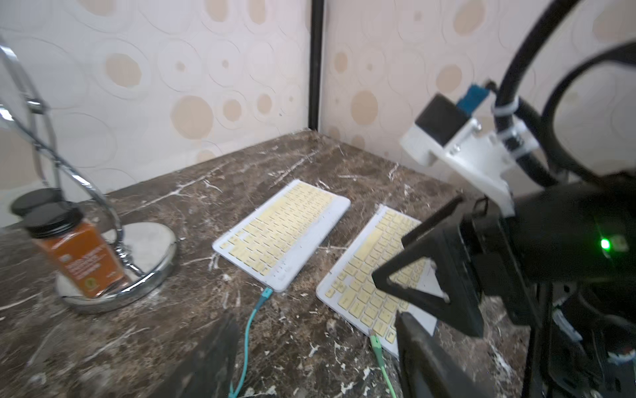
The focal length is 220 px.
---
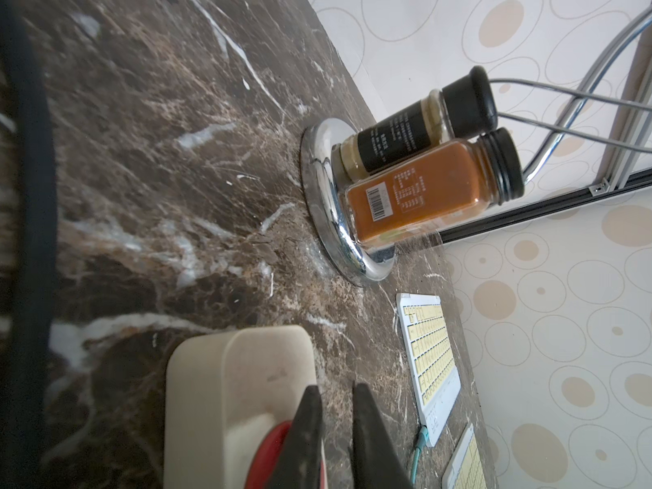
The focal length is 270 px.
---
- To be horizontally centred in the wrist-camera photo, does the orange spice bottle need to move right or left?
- Left.
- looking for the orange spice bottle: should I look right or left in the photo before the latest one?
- Left.
